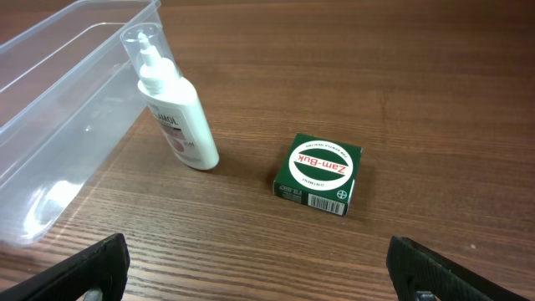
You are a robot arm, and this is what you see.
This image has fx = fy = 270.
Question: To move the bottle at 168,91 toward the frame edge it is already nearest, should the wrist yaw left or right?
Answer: Right.

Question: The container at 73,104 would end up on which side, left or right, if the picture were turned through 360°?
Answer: Left.

